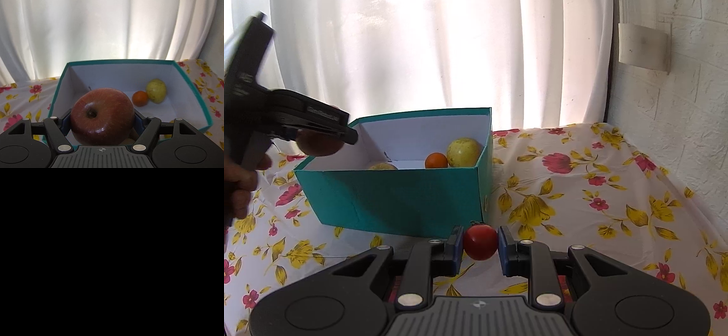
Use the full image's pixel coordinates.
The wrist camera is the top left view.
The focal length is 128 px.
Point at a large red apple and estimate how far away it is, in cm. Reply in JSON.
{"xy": [102, 125], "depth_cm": 9.9}
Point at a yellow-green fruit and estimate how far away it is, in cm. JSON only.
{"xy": [156, 90], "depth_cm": 30.2}
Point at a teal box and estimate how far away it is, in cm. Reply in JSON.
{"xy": [202, 103], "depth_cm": 18.9}
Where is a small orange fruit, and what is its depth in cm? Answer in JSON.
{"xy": [140, 98], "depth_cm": 30.5}
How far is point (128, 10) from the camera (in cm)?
32.0
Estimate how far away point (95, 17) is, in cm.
32.4
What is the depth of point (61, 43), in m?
0.352
